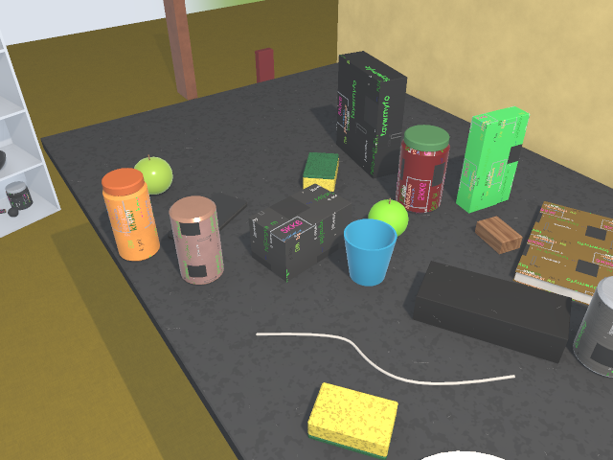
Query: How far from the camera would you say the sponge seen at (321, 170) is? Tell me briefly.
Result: From the lens, the sponge seen at (321, 170) is about 102.0 cm away.
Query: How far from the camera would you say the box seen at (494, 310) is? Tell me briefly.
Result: From the lens, the box seen at (494, 310) is about 70.2 cm away.
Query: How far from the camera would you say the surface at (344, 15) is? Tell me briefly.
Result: From the lens, the surface at (344, 15) is about 149.9 cm away.
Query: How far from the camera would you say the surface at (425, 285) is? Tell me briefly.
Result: From the lens, the surface at (425, 285) is about 74.3 cm away.
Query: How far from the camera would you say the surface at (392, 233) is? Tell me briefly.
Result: From the lens, the surface at (392, 233) is about 79.5 cm away.
